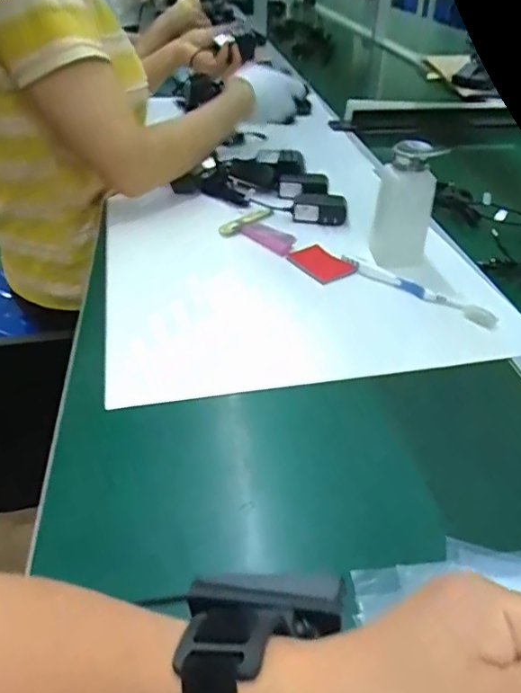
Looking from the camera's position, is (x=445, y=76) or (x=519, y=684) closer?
(x=519, y=684)

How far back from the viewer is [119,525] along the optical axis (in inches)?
18.81

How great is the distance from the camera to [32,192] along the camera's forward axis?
2.547 feet

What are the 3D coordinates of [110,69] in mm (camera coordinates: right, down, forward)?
(-193, -356, 703)

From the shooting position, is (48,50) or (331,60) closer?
(48,50)

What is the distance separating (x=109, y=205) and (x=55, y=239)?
0.383 feet

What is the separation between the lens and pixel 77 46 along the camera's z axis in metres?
0.591

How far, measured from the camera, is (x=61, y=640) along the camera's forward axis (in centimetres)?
23.3

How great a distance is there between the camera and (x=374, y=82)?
2294 millimetres

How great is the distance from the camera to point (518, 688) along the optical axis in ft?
0.552

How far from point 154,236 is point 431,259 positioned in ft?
1.201

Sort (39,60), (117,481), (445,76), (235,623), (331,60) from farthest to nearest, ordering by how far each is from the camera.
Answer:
(331,60)
(445,76)
(39,60)
(117,481)
(235,623)

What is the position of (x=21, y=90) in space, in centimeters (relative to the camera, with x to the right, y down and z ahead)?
(-27.4, -29.3, 62.4)

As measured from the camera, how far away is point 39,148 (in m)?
0.688

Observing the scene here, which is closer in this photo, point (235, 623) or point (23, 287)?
point (235, 623)

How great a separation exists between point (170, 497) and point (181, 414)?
0.262ft

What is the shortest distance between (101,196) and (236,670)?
2.314 ft

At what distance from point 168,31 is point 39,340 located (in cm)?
117.6

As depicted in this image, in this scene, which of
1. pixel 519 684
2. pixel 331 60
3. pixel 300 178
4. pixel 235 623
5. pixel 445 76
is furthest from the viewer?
pixel 331 60

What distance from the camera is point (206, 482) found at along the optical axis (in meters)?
0.484

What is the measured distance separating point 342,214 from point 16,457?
52.1 cm

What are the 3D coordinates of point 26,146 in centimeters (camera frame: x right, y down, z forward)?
(-29.3, -25.1, 68.4)

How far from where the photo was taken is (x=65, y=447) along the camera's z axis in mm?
449
